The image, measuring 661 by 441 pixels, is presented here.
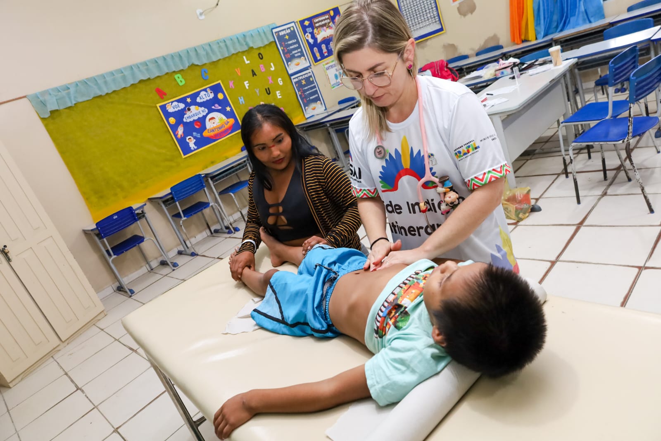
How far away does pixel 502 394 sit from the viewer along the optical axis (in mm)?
873

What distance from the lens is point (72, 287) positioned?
3.79 m

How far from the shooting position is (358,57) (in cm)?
113

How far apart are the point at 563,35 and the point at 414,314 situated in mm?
5753

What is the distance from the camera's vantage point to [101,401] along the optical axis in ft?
8.73

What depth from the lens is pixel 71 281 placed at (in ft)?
12.4

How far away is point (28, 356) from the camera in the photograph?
3.39 metres

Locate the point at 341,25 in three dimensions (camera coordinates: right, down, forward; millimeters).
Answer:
(31, -553, 1140)

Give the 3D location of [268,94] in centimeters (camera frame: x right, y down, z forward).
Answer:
(-97, -196, 623)

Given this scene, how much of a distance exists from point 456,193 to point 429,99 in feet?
0.98

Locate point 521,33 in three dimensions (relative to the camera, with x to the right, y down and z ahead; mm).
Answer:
(2881, -2816, 6051)

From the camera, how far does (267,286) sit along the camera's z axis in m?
1.70

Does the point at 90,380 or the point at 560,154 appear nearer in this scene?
the point at 90,380

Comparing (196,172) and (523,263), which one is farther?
(196,172)

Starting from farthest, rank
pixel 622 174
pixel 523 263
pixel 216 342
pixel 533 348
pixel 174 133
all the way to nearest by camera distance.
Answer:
1. pixel 174 133
2. pixel 622 174
3. pixel 523 263
4. pixel 216 342
5. pixel 533 348

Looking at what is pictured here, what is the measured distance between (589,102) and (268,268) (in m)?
5.00

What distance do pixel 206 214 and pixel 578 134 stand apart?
4531 mm

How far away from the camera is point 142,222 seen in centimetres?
497

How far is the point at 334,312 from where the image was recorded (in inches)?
52.8

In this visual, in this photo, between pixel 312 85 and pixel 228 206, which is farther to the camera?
pixel 312 85

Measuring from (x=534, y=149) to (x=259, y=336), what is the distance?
4.06m

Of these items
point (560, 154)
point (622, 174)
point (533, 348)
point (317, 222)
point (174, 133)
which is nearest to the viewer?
point (533, 348)

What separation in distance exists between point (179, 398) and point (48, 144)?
3.82m
